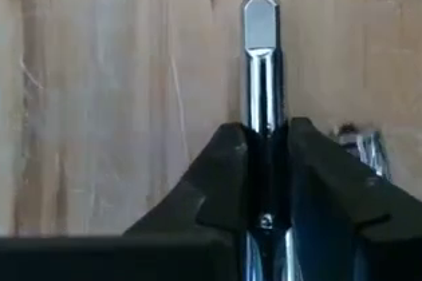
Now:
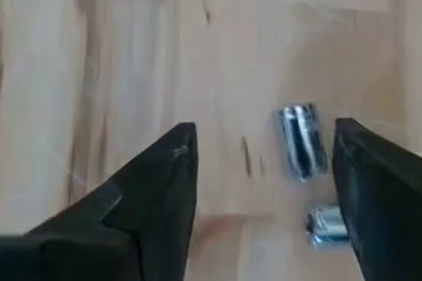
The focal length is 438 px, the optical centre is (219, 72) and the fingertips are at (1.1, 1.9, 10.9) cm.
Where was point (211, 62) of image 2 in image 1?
[219, 65]
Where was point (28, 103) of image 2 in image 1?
out of view
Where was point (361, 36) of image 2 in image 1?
out of view
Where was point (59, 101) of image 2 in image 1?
out of view
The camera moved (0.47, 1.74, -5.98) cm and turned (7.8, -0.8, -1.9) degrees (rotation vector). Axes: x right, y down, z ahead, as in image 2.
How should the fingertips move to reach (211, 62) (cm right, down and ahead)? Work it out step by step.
In image 1: (219, 65)
Lens distortion: small
With the camera's turn undone = (219, 65) rotated by (-7.8, 0.8, 1.9) degrees = (224, 125)
Parallax in y = 125 - 62 = 63 px
Pixels from centre = 125 - 72 = 53 px
Depth = (focal length * move down - pixels from centre * move ahead) / parallax = (438 * 1.74 - 53 * (-5.98)) / 63 = (762.12 - (-316.94)) / 63 = 1079.06 / 63 = 17.1 cm
Right of the camera = (x - centre x) * depth / focal length = (211 - 219) * 17.1 / 438 = -0.3 cm
Down from the camera = (y - centre y) * depth / focal length = (62 - 72) * 17.1 / 438 = -0.4 cm
From the fingertips = (right, down, depth) - fingertips = (-0.3, -0.4, 17.1) - (1.1, 1.9, 10.9) = (-1.4, -2.3, 6.2) cm
Between the fingers? no
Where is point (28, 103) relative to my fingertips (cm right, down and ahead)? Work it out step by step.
In image 1: out of view, so can't triangulate
Estimated depth: about 15.8 cm
Right of the camera = (x - centre x) * depth / focal length = (28 - 219) * 15.8 / 438 = -6.9 cm
Down from the camera = (y - centre y) * depth / focal length = (103 - 72) * 15.8 / 438 = 1.1 cm
From the fingertips = (right, down, depth) - fingertips = (-6.9, 1.1, 15.8) - (1.1, 1.9, 10.9) = (-8.0, -0.8, 4.9) cm
Between the fingers? no
